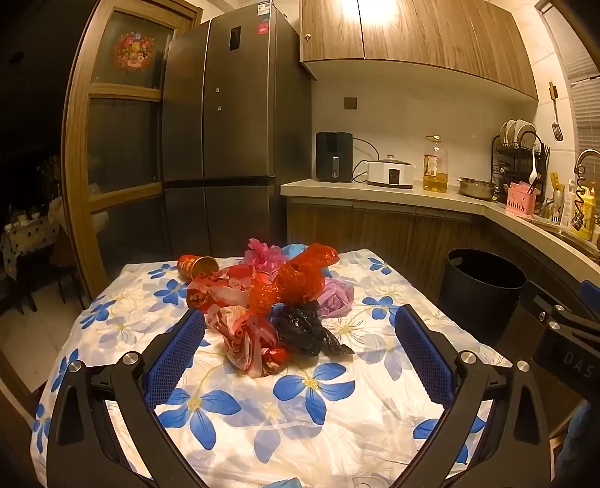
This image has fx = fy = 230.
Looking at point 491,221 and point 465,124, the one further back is point 465,124.
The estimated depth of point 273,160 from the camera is 97.4 cm.
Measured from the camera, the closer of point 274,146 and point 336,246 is point 274,146.
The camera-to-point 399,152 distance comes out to 132.8 cm.
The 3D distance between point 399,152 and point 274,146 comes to 87.3 cm.
